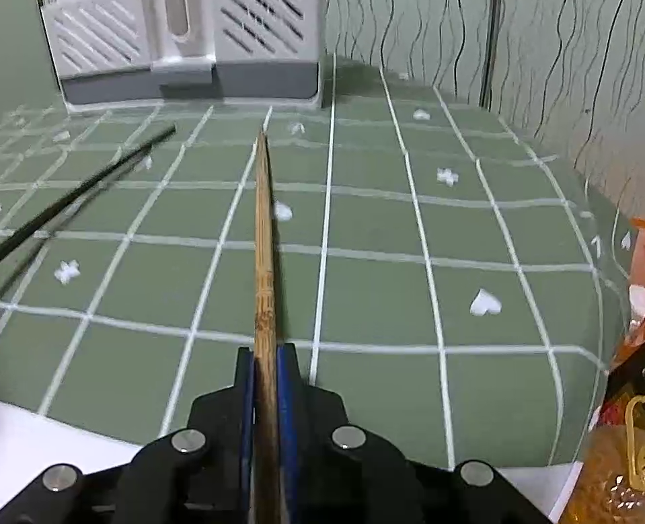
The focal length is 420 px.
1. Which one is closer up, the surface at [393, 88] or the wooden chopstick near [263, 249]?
The wooden chopstick near [263, 249]
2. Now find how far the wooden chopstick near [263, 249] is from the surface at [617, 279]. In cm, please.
20.9cm
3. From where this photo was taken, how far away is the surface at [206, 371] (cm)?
14.2cm
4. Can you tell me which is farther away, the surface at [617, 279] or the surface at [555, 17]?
The surface at [555, 17]
